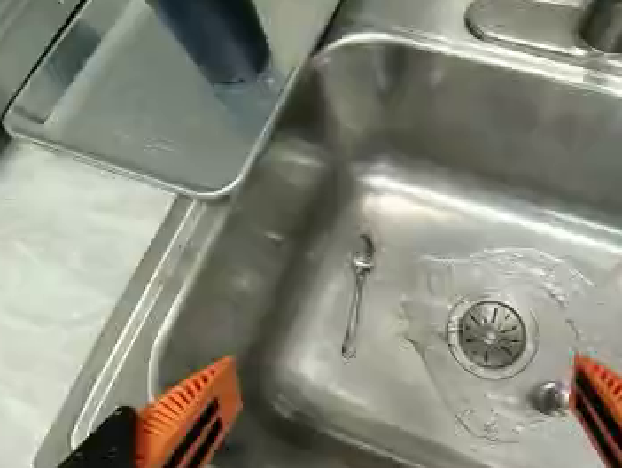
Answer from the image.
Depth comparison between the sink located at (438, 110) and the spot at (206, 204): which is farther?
Between the sink located at (438, 110) and the spot at (206, 204), the one lying at greater depth is the sink located at (438, 110).
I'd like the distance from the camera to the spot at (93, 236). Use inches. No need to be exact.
Measured from the camera, the spot at (93, 236) is 16 inches away.
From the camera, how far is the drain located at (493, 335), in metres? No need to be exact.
The z-distance from the camera to the drain located at (493, 335) is 0.50 metres.
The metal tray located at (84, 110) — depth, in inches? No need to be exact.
The range from the camera to the metal tray located at (84, 110) is 17 inches.
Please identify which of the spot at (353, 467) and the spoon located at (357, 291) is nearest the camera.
The nearer to the camera, of the spot at (353, 467) and the spoon located at (357, 291), is the spot at (353, 467).
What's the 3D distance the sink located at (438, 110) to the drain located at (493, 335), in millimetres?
Between the sink located at (438, 110) and the drain located at (493, 335), the distance is 281 millimetres.
